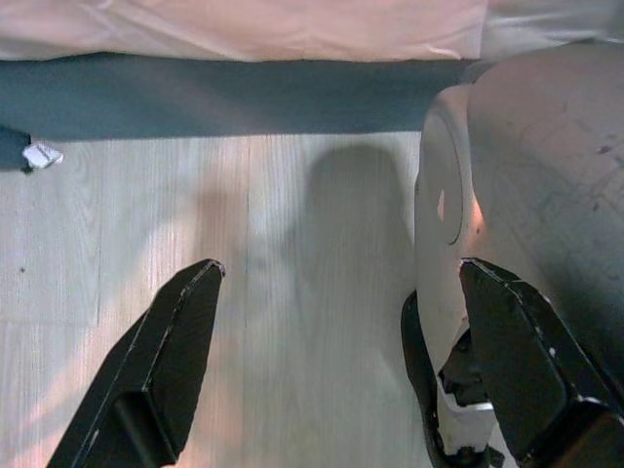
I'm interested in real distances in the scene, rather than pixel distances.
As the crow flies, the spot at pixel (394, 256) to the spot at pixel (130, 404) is 16.2 in.
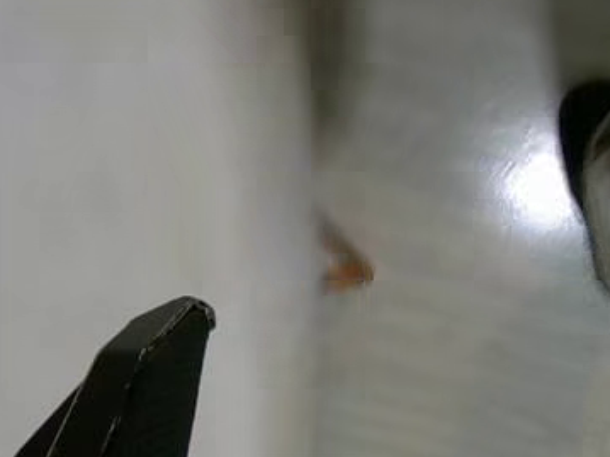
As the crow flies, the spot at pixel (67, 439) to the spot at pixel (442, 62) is 21.0 in.
